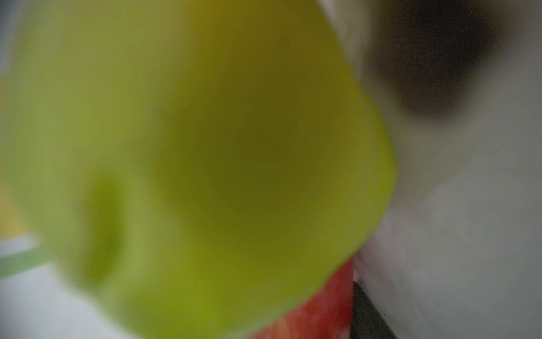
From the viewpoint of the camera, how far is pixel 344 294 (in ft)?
0.245

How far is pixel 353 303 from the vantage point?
0.255 ft

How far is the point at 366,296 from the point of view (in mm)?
79

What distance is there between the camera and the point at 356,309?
77mm
